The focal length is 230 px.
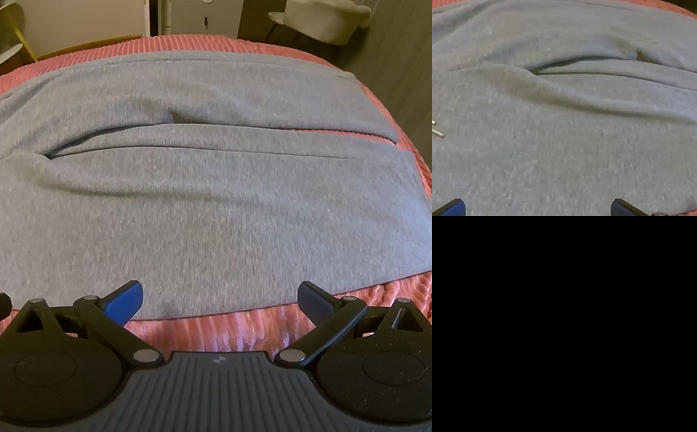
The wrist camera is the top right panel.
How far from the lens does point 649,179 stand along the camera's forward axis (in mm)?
251

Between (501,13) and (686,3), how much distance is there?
169.6cm

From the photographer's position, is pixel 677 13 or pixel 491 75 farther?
pixel 677 13

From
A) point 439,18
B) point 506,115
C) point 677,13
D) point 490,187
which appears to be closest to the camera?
point 490,187

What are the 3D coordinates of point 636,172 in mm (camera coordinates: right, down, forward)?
(88, 74, 256)

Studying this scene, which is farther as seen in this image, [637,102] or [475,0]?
[475,0]

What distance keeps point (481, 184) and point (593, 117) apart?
163 millimetres

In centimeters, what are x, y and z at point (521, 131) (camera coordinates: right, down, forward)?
(-5.1, 2.7, 26.8)

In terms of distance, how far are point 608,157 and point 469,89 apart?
0.20 m

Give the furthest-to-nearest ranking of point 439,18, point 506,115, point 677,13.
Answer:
point 677,13 → point 439,18 → point 506,115

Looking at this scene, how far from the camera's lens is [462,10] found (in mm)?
388

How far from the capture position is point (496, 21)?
0.39 metres

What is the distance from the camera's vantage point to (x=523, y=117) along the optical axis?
0.914 ft

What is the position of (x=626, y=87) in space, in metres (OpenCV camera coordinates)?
(0.094, -0.032, 0.335)

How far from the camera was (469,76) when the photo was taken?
293mm

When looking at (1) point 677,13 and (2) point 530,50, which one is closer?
(2) point 530,50

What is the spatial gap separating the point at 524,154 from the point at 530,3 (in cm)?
34.3

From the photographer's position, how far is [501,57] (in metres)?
0.32

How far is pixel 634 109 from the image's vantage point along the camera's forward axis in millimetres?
307

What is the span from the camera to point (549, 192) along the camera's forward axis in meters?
0.23

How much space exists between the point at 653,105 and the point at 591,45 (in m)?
0.13

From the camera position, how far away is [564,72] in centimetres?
33.3

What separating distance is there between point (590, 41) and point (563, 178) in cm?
22.5
